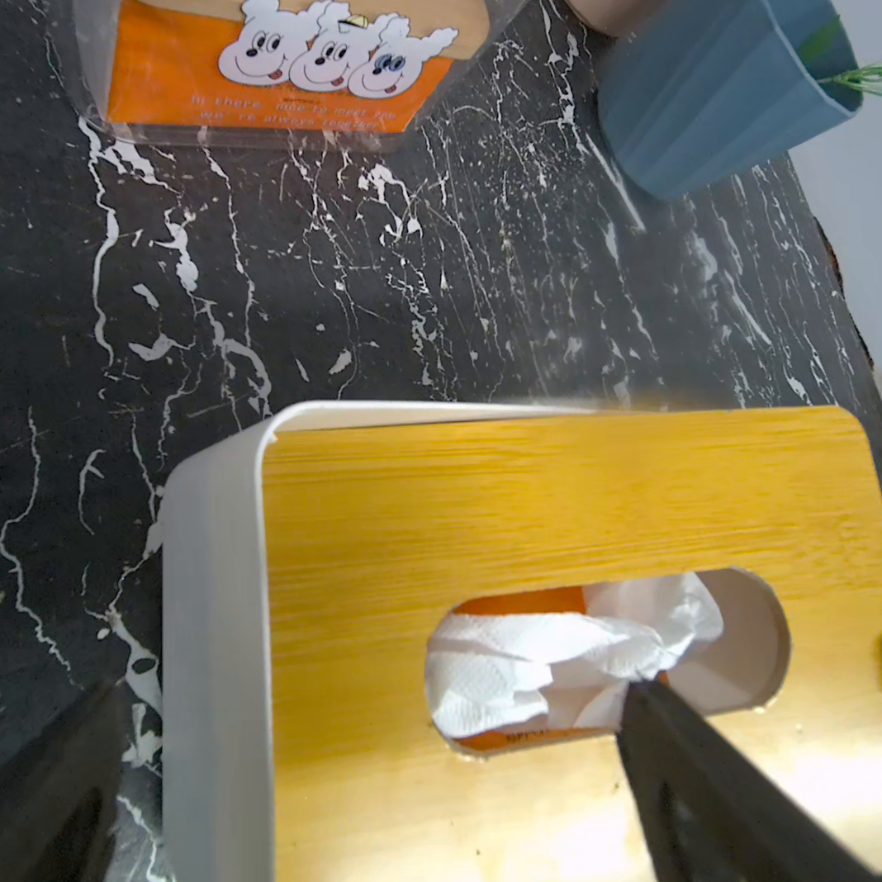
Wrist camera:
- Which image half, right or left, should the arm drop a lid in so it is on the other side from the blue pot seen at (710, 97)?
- left
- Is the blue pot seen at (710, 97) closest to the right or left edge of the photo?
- right
